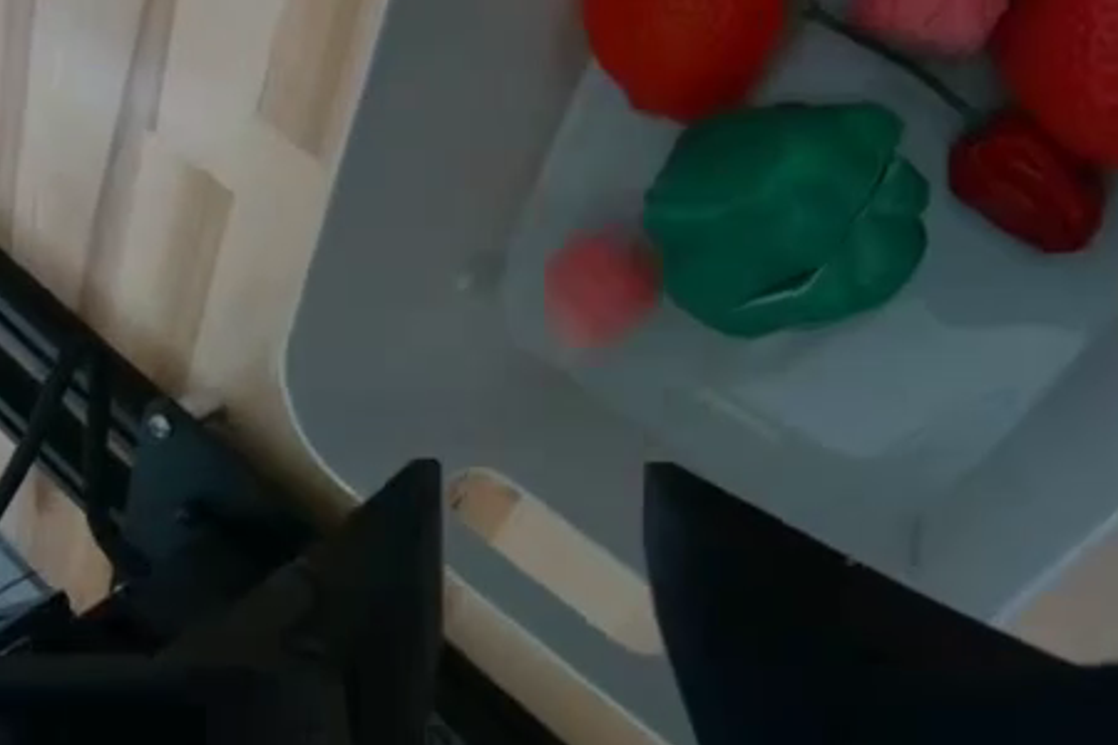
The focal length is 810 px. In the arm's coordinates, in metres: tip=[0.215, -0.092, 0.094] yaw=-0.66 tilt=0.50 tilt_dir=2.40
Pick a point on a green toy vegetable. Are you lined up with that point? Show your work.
Green toy vegetable: at (788, 197)
Where the gripper would land: (724, 321)
Offset right in the image: about 0.019 m
Offset up in the image: about 0.036 m
Image right, in the arm's axes = (cos(yaw), sin(yaw)) = (cos(-0.66), sin(-0.66)) = (0.790, -0.613)
Image up, in the arm's axes = (-sin(yaw), cos(yaw)) = (0.613, 0.790)
Move = offset right * image right + offset up * image up = 0.019 * (0.790, -0.613) + 0.036 * (0.613, 0.790) = (0.037, 0.017) m
Goal = tip + move = (0.215, -0.092) + (0.037, 0.017) = (0.252, -0.075) m
Distance to move = sqrt(0.037^2 + 0.017^2) = 0.041 m
Lined up (within 0.02 m)? 0.041 >= 0.02, so no
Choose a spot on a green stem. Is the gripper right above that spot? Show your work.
Green stem: at (816, 13)
Where the gripper would land: (724, 321)
Offset right in the image: about 0.014 m
Offset up in the image: about 0.069 m
Image right, in the arm's axes = (cos(yaw), sin(yaw)) = (cos(-0.66), sin(-0.66)) = (0.790, -0.613)
Image up, in the arm's axes = (-sin(yaw), cos(yaw)) = (0.613, 0.790)
Move = offset right * image right + offset up * image up = 0.014 * (0.790, -0.613) + 0.069 * (0.613, 0.790) = (0.053, 0.046) m
Goal = tip + move = (0.215, -0.092) + (0.053, 0.046) = (0.268, -0.046) m
Distance to move = sqrt(0.053^2 + 0.046^2) = 0.070 m
Lined up (within 0.02 m)? 0.070 >= 0.02, so no
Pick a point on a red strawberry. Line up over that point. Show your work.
Red strawberry: at (689, 1)
Where the gripper would land: (724, 321)
Offset right in the image: about -0.004 m
Offset up in the image: about 0.070 m
Image right, in the arm's axes = (cos(yaw), sin(yaw)) = (cos(-0.66), sin(-0.66)) = (0.790, -0.613)
Image up, in the arm's axes = (-sin(yaw), cos(yaw)) = (0.613, 0.790)
Move = offset right * image right + offset up * image up = -0.004 * (0.790, -0.613) + 0.070 * (0.613, 0.790) = (0.040, 0.058) m
Goal = tip + move = (0.215, -0.092) + (0.040, 0.058) = (0.255, -0.034) m
Distance to move = sqrt(0.040^2 + 0.058^2) = 0.070 m
Lined up before moving (within 0.02 m)? 0.070 >= 0.02, so no
